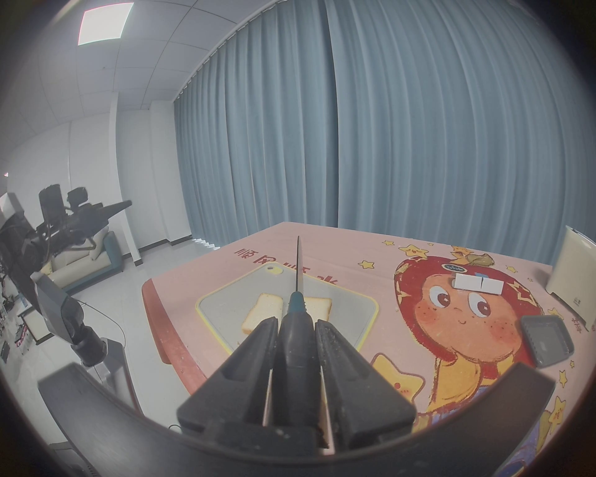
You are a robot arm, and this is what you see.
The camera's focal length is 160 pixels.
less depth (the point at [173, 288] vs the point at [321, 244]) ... The point at [173, 288].
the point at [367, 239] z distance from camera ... 47.6 cm.
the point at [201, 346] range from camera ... 17.1 cm.
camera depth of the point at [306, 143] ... 103.4 cm.
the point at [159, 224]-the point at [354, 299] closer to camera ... The point at [354, 299].
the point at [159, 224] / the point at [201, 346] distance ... 349.0 cm.
